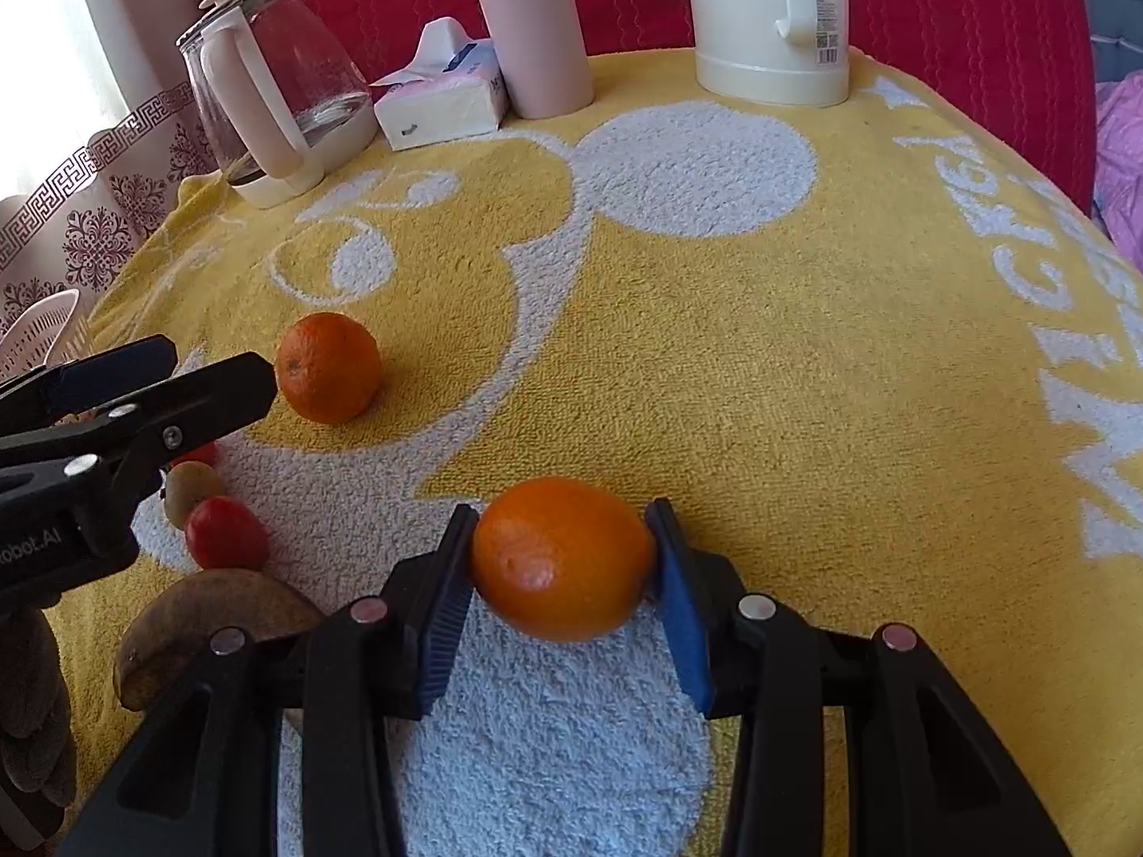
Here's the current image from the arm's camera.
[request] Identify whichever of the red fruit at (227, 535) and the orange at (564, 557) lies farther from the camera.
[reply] The red fruit.
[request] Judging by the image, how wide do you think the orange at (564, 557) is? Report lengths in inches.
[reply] 1.5 in.
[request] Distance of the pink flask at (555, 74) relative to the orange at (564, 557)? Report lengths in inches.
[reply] 12.7 in.
